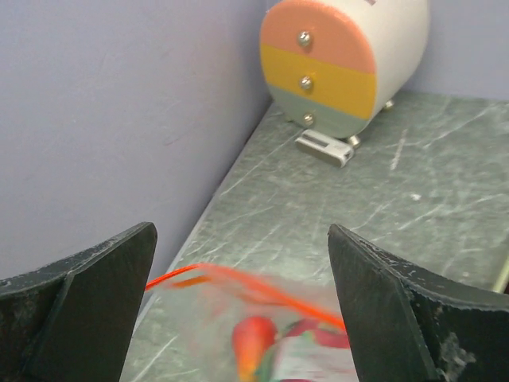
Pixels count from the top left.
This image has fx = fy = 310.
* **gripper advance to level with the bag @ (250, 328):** 5 cm
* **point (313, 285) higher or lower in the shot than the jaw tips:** lower
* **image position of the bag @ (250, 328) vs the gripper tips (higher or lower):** lower
